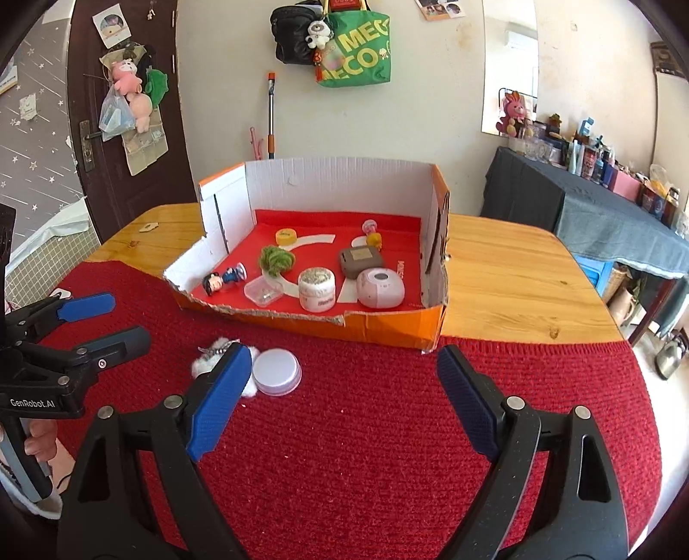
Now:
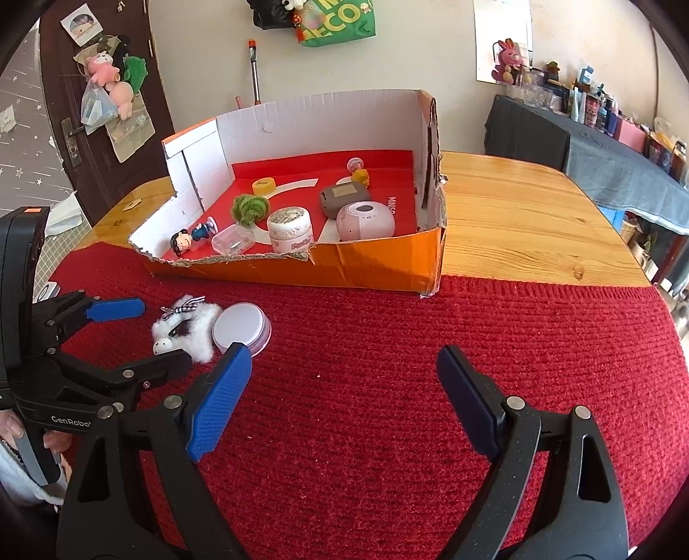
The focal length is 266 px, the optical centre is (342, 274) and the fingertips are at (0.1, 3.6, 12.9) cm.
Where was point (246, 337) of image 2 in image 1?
[282, 379]
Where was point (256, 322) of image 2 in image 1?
[291, 366]
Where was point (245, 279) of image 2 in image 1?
[276, 326]
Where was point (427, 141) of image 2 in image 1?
[436, 218]
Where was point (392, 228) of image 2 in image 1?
[403, 295]
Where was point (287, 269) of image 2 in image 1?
[321, 327]
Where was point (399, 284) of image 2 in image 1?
[406, 342]
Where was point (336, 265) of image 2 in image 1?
[361, 328]
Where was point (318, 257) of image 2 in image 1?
[349, 323]
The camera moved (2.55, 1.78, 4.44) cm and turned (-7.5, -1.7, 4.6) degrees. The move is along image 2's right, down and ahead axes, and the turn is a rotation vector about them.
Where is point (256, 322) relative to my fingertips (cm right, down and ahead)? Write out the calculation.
In image 1: (291, 366)
Lens distortion: small
Without the rotation = (291, 366) rotated by (7.5, 1.7, -4.6) degrees = (307, 331)
Disparity in x = 307 − 256 = 51 px
Pixels from centre = 307 − 342 = -35 px
Depth = (focal length × move right − pixels from centre × move ahead) ÷ disparity = (266 × 2.55 − (-35) × 4.44) ÷ 51 = (678.3 − (-155.4)) ÷ 51 = 833.7 ÷ 51 = 16.3 cm
Right of the camera ≈ -5.6 cm
Down from the camera ≈ 3.0 cm
From the fingertips = (right, down, depth) − fingertips = (-5.6, 3.0, 16.3) − (0.1, 3.6, 12.9) = (-5.7, -0.6, 3.4) cm
Between the fingers? no
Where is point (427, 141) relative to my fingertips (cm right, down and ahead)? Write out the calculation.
In image 1: (436, 218)
Lens distortion: too large to triangulate
Depth ≈ 21.4 cm
Right of the camera ≈ 7.8 cm
Down from the camera ≈ -12.3 cm
From the fingertips = (right, down, depth) − fingertips = (7.8, -12.3, 21.4) − (0.1, 3.6, 12.9) = (7.7, -15.9, 8.5) cm
Between the fingers? no
